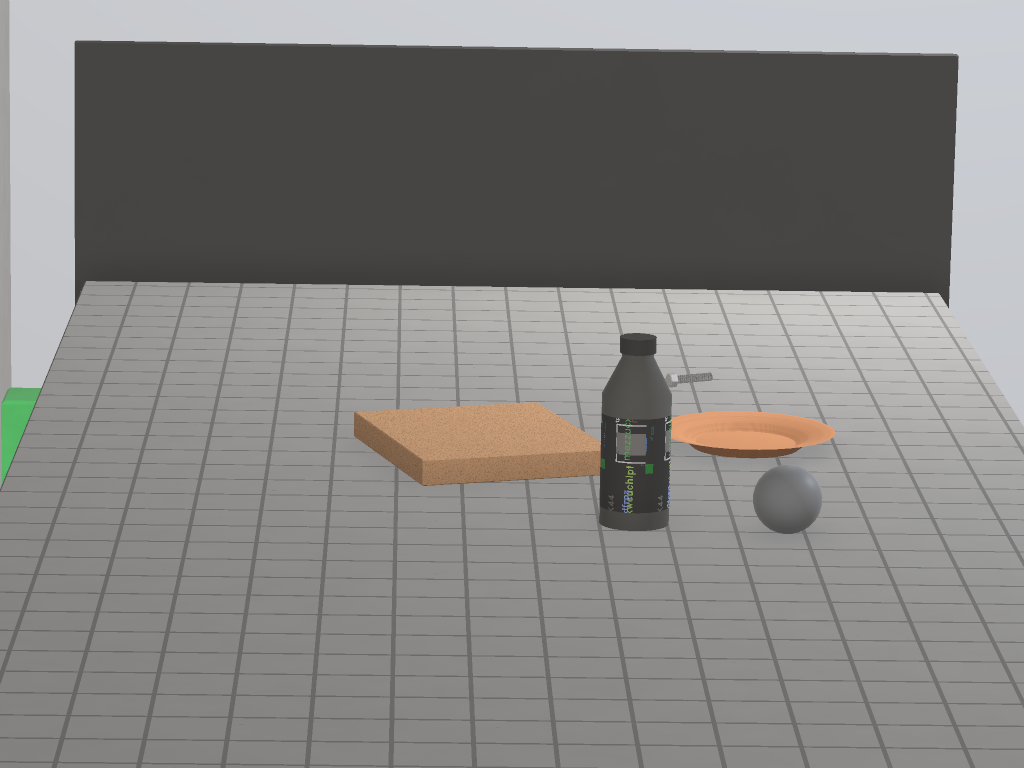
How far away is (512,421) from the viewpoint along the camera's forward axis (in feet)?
12.667

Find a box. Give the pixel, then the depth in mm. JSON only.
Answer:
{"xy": [479, 443], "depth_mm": 3771}

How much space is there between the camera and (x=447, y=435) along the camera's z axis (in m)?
3.800

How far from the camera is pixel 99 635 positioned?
3.217 meters

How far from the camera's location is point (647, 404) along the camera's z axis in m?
3.544

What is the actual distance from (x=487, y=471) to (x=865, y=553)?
38.1 cm

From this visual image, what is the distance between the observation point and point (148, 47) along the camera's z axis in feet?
14.970

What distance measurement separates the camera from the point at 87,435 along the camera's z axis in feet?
12.726

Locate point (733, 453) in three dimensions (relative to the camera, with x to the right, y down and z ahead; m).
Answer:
(0.195, 0.061, 3.832)

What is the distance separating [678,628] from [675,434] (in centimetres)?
62.2

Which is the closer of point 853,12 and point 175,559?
point 175,559

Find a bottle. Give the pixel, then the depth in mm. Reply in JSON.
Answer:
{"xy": [635, 440], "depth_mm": 3549}

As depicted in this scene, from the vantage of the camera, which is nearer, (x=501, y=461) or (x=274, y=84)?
(x=501, y=461)

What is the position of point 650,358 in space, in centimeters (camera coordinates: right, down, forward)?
(11.3, -2.1, 355.6)

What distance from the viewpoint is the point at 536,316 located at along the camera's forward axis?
4.464 metres

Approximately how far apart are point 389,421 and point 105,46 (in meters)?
0.868

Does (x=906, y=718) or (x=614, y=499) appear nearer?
(x=906, y=718)

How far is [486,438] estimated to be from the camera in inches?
149.26

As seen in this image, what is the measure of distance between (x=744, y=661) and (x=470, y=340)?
1.201 meters
